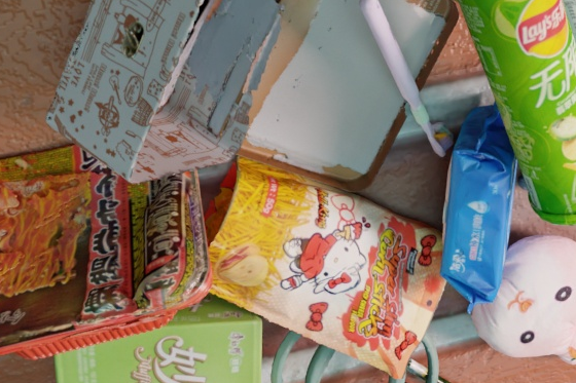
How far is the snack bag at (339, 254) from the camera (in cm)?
75.6
